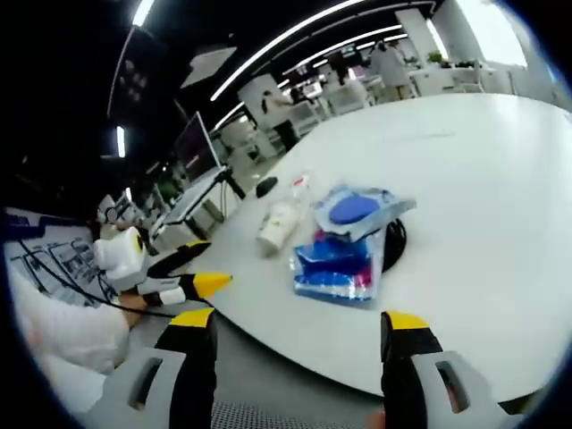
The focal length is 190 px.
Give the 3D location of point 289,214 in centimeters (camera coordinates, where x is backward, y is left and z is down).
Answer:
(-36.1, 1.2, -1.6)

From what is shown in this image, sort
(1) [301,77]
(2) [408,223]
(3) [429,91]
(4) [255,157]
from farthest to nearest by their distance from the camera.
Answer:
(4) [255,157]
(1) [301,77]
(3) [429,91]
(2) [408,223]

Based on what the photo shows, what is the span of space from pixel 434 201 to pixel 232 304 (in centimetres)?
39.9

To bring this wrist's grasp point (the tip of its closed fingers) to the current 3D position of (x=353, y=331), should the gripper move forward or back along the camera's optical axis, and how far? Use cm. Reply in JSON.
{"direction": "forward", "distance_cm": 5.8}

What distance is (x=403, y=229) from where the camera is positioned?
9.20 inches

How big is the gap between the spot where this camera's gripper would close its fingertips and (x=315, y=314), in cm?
12.0

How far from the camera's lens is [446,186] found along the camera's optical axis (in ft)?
0.82

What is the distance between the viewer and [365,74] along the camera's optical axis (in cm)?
229.2

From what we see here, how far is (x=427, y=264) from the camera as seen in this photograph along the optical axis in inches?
7.47

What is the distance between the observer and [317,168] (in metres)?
0.57

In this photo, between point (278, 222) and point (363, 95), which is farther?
point (363, 95)

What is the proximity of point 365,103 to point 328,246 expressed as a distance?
8.669ft

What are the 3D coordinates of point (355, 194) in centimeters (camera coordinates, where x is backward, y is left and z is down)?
(-34.8, -11.5, -5.5)

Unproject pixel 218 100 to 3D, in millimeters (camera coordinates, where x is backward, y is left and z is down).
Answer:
(-3912, 2033, -3239)

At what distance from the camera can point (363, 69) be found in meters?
2.25

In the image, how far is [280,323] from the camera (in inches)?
9.59

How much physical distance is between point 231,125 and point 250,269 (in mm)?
4881

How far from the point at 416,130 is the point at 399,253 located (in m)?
0.46

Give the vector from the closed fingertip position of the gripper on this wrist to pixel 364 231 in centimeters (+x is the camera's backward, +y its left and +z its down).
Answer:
(-7.6, -6.6, -4.6)

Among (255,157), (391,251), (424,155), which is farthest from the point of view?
(255,157)

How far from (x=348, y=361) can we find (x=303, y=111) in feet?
10.23

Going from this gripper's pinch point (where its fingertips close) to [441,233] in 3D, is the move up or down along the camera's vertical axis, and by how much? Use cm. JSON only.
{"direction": "up", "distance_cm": 4.1}

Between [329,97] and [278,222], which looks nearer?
[278,222]

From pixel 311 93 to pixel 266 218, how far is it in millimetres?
3591

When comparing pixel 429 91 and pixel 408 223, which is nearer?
pixel 408 223

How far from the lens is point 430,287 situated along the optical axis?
0.554ft

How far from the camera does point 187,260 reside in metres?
0.28
